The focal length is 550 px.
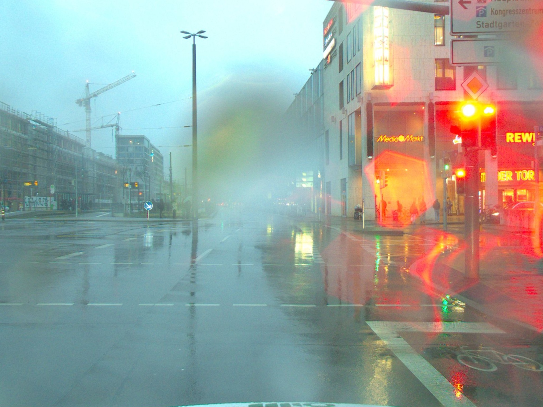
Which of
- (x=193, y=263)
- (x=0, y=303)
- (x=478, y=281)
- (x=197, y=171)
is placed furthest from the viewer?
(x=197, y=171)

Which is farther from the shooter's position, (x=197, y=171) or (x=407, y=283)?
(x=197, y=171)

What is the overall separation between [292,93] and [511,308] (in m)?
49.8

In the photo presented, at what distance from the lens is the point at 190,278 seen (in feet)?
34.5

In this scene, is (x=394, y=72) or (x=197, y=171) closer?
(x=394, y=72)

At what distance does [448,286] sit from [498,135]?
130 ft

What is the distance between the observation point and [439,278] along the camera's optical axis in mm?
10945

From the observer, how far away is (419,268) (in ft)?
40.6

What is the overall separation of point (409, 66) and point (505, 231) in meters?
15.3

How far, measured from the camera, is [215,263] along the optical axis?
1283cm

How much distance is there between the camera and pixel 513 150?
48.8 meters

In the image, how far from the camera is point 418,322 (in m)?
7.04

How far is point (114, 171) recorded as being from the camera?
38409mm

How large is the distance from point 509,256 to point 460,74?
5569 millimetres

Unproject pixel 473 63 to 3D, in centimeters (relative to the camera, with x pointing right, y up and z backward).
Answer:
(389, 258, -1061)

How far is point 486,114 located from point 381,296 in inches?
1629

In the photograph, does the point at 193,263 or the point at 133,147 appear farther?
the point at 133,147

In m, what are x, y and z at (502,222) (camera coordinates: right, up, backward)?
(11.51, -0.91, -27.56)

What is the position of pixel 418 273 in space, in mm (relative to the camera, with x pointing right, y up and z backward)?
(3067, -1398, -11454)

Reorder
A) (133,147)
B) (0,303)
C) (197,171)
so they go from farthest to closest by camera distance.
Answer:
(197,171) → (133,147) → (0,303)

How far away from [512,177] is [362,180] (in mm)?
13944

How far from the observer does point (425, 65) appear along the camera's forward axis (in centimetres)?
1090

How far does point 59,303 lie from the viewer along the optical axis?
782 centimetres
